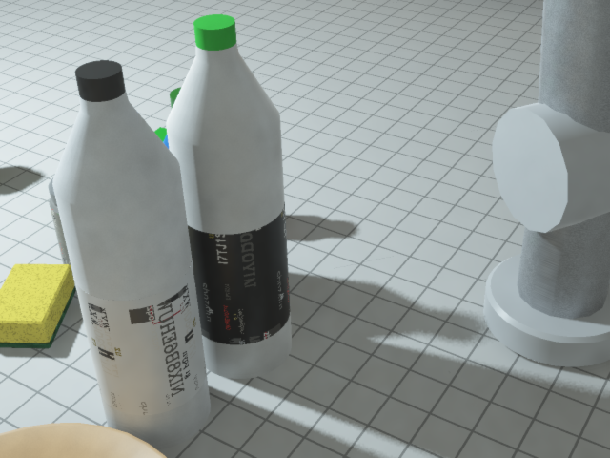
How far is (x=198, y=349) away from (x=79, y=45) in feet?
2.886

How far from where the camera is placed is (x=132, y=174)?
567 mm

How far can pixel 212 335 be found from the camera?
2.426ft

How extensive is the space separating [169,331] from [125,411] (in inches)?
3.43

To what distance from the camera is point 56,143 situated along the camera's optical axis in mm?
1133

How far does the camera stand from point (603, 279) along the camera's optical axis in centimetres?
74.7

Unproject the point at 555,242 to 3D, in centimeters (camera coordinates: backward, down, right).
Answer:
(-72.4, 1.2, 21.0)

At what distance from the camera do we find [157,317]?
0.624m

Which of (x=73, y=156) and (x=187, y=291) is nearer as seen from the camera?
(x=73, y=156)

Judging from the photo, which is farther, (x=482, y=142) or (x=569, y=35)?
(x=482, y=142)

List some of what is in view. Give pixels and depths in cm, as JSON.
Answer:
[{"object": "sponge", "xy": [34, 304], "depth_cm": 80.2}]

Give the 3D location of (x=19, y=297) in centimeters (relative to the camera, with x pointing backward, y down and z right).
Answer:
(-81.3, 6.4, -26.9)

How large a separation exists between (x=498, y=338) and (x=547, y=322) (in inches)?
1.98

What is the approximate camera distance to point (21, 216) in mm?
990

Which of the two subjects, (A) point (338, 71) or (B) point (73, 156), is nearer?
(B) point (73, 156)

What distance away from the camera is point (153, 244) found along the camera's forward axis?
0.592 meters

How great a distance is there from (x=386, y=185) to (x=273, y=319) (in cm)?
33.5

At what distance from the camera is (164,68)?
4.345 feet
